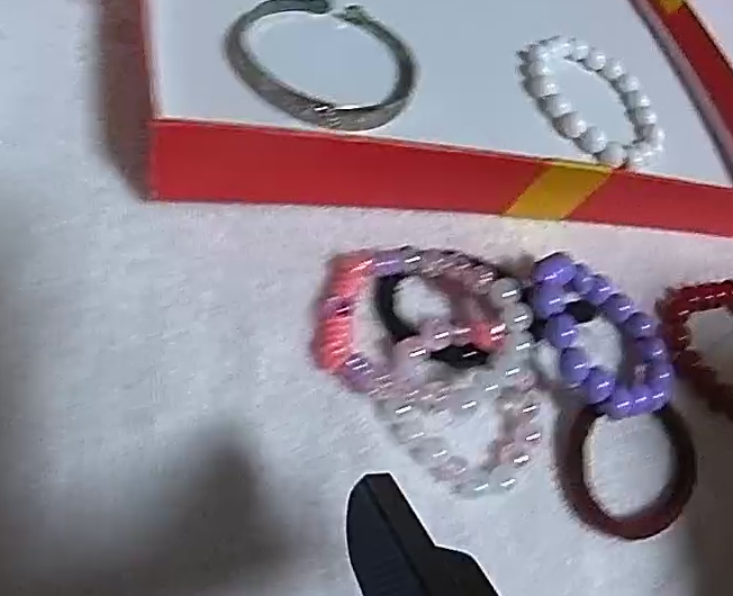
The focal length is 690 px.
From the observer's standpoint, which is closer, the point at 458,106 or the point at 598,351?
the point at 598,351

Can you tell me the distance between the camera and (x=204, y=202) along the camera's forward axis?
0.192m

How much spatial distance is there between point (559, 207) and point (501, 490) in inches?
3.71

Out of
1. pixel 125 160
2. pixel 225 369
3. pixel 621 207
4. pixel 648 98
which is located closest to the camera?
pixel 225 369

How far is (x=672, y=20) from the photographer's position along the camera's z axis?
317 millimetres

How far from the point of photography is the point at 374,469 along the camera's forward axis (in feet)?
0.557

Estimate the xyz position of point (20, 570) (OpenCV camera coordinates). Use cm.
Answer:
(-7.4, 6.2, 13.2)

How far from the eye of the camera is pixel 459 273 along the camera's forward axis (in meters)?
0.196

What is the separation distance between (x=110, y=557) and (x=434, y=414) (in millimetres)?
89

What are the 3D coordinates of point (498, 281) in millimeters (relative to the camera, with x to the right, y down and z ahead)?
(37, -4, 189)

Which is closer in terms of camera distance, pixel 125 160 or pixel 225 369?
pixel 225 369

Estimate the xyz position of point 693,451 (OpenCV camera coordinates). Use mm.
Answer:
(108, 46, 200)

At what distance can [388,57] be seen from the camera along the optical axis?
0.785ft

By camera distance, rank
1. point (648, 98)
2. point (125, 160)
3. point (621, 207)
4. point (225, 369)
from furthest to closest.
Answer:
point (648, 98) → point (621, 207) → point (125, 160) → point (225, 369)

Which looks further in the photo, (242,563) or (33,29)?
(33,29)

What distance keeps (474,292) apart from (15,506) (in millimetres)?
133

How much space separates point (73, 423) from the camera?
0.151 meters

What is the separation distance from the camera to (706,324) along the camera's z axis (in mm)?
232

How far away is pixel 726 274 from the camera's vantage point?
25.1 cm

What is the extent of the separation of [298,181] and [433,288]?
0.049 metres

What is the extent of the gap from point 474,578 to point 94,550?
0.092 metres

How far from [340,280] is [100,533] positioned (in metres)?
0.090

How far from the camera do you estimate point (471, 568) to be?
0.308 feet
